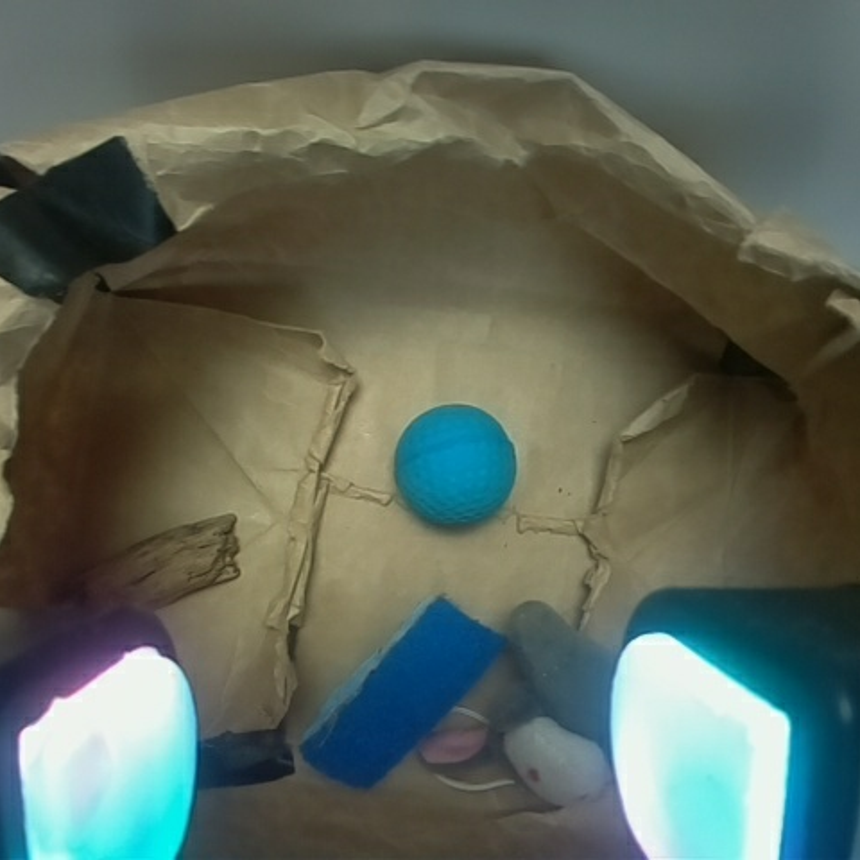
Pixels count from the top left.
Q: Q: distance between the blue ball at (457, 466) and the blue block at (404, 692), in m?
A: 0.078
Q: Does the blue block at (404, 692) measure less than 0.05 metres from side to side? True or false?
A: True
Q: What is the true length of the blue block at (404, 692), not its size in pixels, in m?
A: 0.071
